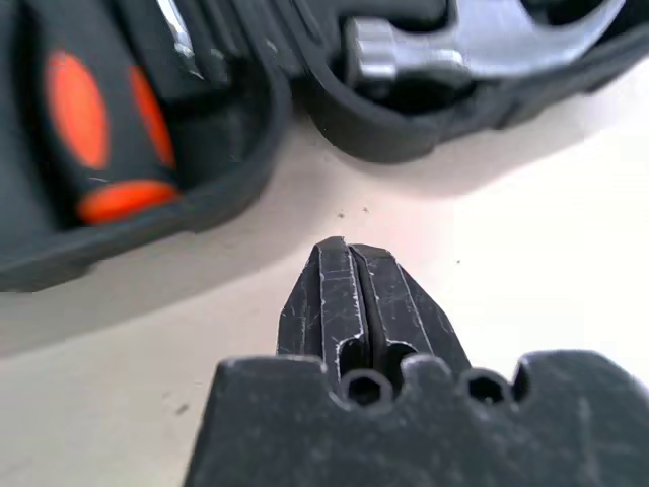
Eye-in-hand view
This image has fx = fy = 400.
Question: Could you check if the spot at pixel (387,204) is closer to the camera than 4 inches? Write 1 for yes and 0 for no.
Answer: 0

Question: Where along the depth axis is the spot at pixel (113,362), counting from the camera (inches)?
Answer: The spot at pixel (113,362) sits about 4.3 inches away.

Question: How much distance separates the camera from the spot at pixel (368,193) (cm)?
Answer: 13.9 centimeters.

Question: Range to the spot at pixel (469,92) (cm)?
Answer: Maybe 13.3 centimeters.

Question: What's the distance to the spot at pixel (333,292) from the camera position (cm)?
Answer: 7.3 centimeters.

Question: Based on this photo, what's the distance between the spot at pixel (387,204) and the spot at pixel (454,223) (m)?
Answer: My estimate is 0.024 meters.

